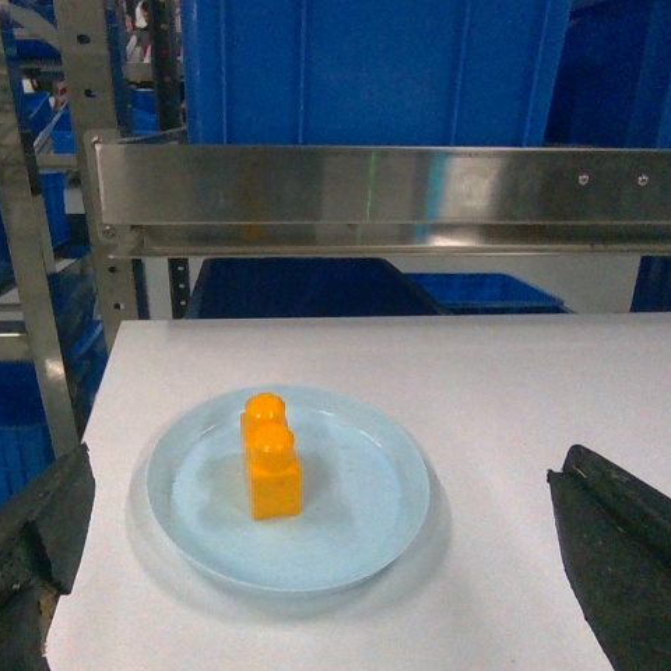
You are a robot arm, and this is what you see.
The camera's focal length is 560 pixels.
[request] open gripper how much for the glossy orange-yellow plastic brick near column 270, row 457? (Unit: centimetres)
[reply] It's about 3.2 centimetres across.
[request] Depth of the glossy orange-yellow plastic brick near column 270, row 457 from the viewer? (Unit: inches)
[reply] Approximately 13.1 inches.
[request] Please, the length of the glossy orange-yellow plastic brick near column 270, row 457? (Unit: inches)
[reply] Roughly 3.0 inches at its longest.
